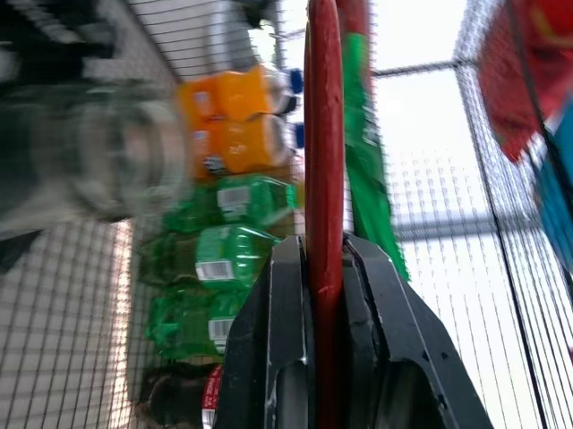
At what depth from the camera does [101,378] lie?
287mm

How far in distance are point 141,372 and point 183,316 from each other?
0.06 metres

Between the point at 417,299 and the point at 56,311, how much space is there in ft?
0.89

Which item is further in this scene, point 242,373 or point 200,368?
point 200,368

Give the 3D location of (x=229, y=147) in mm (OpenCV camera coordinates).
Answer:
(-59, -76, 404)

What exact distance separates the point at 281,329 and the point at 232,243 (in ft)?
0.90

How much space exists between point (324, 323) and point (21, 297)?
0.798ft

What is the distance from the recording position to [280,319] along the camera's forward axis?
6.2 centimetres

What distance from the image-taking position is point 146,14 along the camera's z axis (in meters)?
0.40

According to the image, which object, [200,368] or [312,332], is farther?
[200,368]

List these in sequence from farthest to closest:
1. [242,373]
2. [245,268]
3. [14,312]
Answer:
[245,268] > [14,312] > [242,373]

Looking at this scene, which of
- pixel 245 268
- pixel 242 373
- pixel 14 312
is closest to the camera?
pixel 242 373

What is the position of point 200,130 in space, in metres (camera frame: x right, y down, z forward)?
(-0.095, -0.099, 0.421)

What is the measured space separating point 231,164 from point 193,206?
63 mm

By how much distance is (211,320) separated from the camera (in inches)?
13.00

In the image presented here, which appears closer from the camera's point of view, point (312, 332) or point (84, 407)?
point (312, 332)

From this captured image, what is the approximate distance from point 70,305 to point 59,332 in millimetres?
21

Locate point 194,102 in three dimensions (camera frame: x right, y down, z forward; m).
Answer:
(-0.105, -0.135, 0.428)

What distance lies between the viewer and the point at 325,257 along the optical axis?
0.217ft

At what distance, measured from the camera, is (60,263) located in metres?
0.26

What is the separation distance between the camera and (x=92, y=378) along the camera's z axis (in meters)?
0.28

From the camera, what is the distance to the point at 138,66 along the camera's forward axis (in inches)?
14.96

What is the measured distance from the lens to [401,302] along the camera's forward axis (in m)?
0.07
